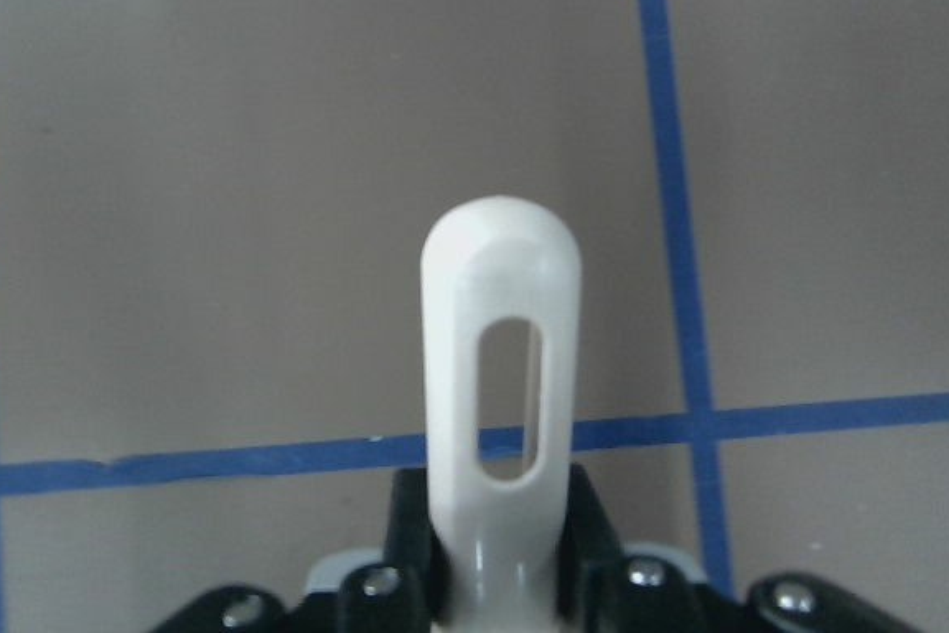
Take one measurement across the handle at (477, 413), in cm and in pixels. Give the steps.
True span ≈ 2.5 cm
Endpoints: (427, 413), (570, 413)
Span in the image = 570 − 427 = 143 px
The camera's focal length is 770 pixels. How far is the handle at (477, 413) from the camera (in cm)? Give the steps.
Distance from the camera = focal length × true span ÷ span in the image = 770 × 2.5 ÷ 143 = 13.5 cm
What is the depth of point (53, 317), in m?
0.25
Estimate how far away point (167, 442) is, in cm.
24.8
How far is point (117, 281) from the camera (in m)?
0.25
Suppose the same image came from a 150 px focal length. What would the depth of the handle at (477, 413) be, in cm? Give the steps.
Distance from the camera = focal length × true span ÷ span in the image = 150 × 2.5 ÷ 143 = 2.6 cm
